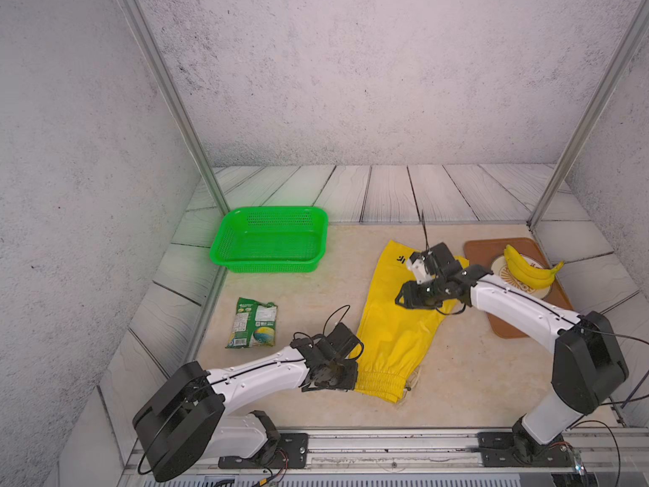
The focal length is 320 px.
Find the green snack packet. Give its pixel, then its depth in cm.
(255, 323), 93.6 cm
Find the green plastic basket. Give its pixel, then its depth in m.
(246, 239), 1.180 m
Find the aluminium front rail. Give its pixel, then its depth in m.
(373, 459), 0.735 m
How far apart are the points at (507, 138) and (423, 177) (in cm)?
28.7
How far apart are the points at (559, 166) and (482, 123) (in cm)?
32.4
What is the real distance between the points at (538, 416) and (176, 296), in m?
0.944
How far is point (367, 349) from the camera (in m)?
0.880
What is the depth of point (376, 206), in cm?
120.8
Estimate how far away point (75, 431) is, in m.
0.595
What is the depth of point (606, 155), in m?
0.898
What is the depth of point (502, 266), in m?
1.082
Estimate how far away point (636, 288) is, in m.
0.803
